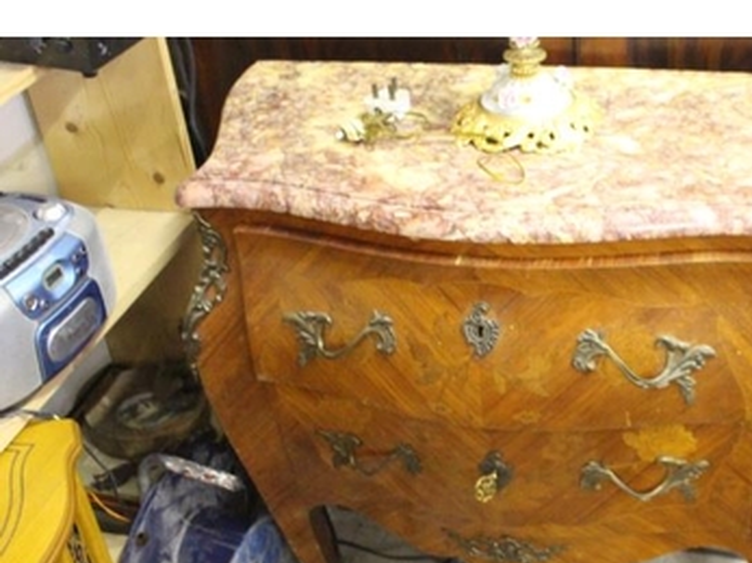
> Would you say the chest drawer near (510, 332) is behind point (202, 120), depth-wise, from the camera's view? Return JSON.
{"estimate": false}
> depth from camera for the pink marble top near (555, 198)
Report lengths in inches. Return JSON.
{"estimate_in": 84.9}
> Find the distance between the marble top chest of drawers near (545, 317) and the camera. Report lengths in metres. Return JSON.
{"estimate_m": 2.185}
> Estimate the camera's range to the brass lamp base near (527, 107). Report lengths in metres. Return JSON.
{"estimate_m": 2.247}
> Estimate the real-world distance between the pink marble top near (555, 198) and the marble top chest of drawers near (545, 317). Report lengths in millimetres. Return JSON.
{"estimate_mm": 135}
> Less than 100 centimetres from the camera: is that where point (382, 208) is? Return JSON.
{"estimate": false}
